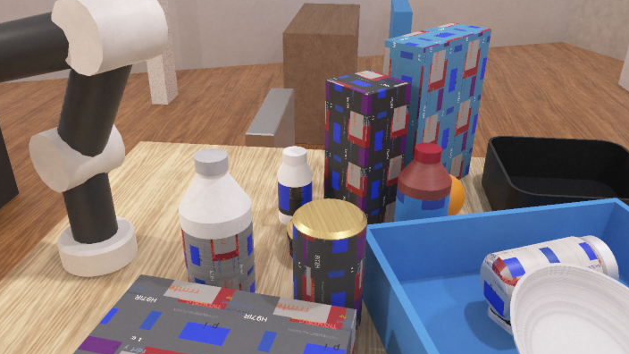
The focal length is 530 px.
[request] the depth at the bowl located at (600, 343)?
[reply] Approximately 42.4 cm.
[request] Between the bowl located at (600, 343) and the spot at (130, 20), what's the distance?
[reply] Approximately 46.0 cm.
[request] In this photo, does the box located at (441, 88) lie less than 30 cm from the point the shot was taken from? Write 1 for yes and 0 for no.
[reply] 0
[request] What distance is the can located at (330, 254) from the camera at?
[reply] Approximately 44.5 cm.
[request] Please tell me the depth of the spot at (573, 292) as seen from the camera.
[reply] Approximately 44.0 cm.
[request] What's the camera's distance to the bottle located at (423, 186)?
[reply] Approximately 58.4 cm.
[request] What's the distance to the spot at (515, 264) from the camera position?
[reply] Approximately 48.3 cm.
